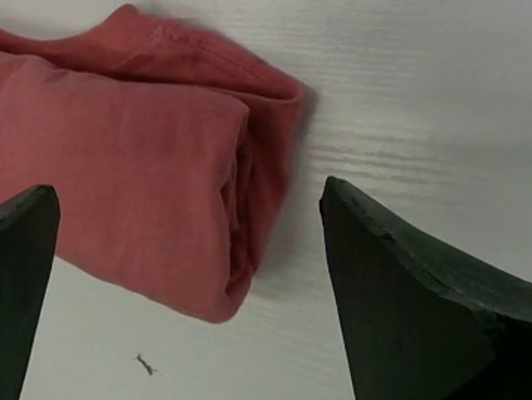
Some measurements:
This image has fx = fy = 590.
Measured along the approach axis, the fingertips are short of the red cloth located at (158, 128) by 51 millimeters.
To center on the red cloth, the arm must translate left.
